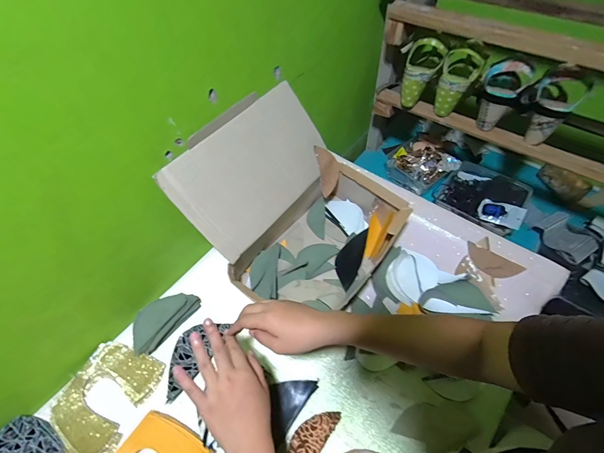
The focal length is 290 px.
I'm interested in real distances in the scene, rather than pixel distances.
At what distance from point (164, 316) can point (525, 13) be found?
0.93 metres

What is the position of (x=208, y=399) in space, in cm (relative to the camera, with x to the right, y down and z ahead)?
(-10.9, 20.2, 34.3)

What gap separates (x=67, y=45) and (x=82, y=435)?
0.55 meters

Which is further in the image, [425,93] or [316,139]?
[425,93]

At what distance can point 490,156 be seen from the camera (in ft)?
3.03

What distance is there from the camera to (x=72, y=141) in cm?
33.4

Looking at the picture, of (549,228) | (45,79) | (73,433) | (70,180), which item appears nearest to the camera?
(45,79)

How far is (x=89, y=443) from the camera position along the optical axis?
0.46 m

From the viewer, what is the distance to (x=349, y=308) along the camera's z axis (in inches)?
22.56

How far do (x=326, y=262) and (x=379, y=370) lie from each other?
0.738 feet

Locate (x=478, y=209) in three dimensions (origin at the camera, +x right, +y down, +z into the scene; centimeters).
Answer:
(45.5, -4.4, 76.2)

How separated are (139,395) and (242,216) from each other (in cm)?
34.9

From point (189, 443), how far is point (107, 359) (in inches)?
8.15

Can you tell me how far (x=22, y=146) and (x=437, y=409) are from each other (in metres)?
0.66

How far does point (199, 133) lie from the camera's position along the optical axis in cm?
48.2

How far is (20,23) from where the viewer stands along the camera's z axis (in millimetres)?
261

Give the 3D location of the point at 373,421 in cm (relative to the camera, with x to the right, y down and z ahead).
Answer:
(11.5, 31.4, 47.5)

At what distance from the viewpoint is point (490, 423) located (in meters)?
0.46

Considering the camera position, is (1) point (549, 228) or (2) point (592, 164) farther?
(1) point (549, 228)

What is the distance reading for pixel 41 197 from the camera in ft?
1.12

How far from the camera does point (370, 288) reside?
588 millimetres

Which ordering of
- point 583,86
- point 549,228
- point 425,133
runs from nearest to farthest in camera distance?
point 583,86 < point 549,228 < point 425,133

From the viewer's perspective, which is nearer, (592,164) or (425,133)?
(592,164)
